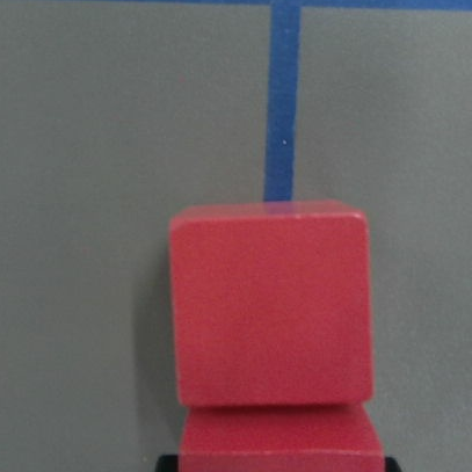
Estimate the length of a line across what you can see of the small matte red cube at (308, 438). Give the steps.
True size: about 4.7 cm
Opposite edges: (183, 438), (377, 438)
Apparent size = 377 - 183 = 194 px
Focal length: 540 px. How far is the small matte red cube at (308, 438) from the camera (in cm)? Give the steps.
Depth = focal length * true size / apparent size = 540 * 4.7 / 194 = 13.1 cm
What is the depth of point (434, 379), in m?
0.189
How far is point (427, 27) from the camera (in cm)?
18.0
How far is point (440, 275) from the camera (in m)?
0.186
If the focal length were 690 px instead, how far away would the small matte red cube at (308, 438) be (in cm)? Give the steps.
Depth = focal length * true size / apparent size = 690 * 4.7 / 194 = 16.7 cm
